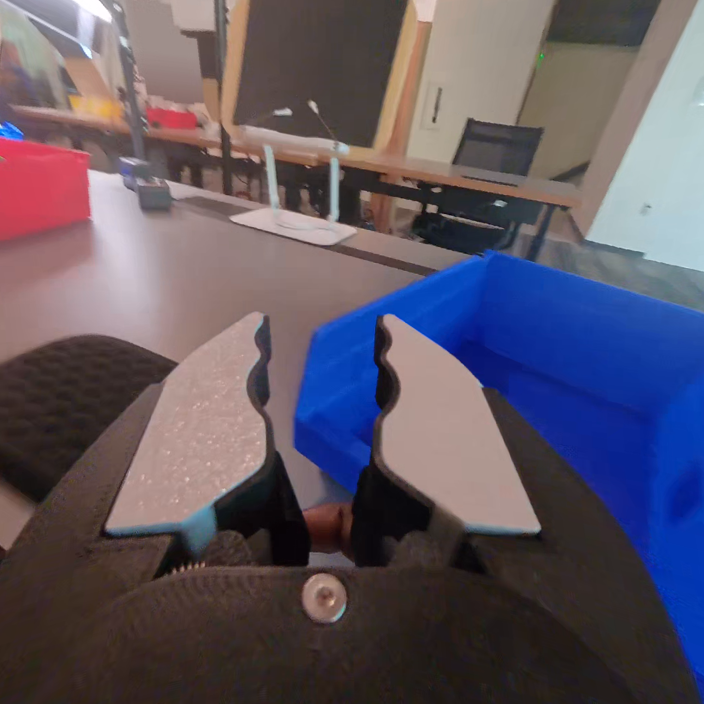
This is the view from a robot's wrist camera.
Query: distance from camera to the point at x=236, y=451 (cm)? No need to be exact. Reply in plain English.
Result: The camera sees the point at x=236, y=451 at a depth of 7 cm.
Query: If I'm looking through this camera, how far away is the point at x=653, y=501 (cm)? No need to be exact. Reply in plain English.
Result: The point at x=653, y=501 sits 28 cm from the camera.
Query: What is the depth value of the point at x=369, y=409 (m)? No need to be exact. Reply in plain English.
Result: The distance between the lens and the point at x=369, y=409 is 0.28 m.
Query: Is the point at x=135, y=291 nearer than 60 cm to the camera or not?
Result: Yes.
